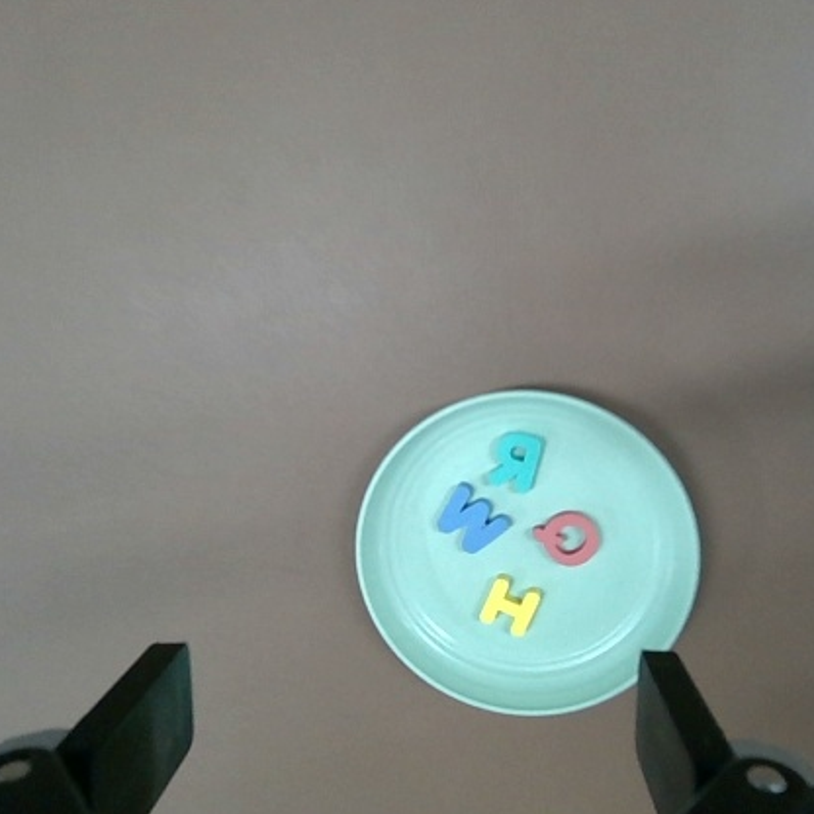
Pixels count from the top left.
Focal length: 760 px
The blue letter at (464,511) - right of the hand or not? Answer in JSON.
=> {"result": true}
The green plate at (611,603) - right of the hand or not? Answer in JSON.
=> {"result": true}
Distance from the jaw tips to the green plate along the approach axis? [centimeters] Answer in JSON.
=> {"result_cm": 28.8}
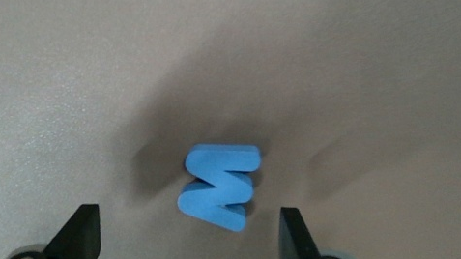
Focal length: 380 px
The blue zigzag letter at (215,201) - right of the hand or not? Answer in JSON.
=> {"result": true}
